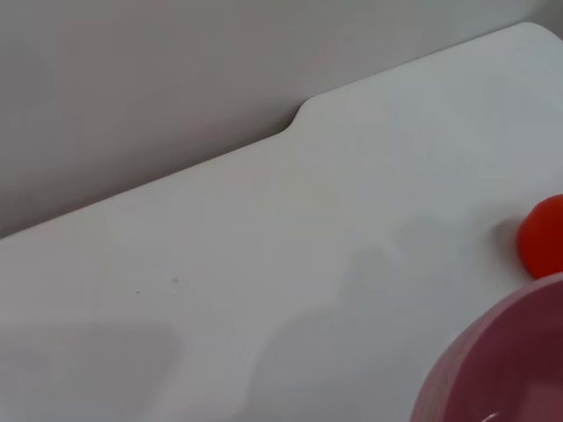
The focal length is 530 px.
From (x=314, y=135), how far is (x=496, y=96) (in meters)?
0.21

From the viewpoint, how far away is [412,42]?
510 mm

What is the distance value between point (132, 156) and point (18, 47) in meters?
0.13

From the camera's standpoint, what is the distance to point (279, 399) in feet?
1.00

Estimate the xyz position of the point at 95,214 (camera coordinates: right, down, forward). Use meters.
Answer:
(-0.120, 0.001, 0.358)

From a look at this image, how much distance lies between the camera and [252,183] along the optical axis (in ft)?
1.31

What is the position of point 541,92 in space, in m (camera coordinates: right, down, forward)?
(0.270, -0.123, 0.550)

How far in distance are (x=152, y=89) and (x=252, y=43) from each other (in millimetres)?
78

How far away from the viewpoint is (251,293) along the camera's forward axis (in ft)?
1.12

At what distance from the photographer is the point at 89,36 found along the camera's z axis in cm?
29.8

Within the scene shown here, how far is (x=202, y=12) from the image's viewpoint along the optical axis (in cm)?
33.2

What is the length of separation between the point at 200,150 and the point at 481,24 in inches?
13.22

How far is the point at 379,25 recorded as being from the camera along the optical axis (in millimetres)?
456

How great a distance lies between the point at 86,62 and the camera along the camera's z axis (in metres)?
0.31

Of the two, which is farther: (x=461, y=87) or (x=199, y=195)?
(x=461, y=87)

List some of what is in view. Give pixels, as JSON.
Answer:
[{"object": "pink bowl", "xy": [507, 369]}]
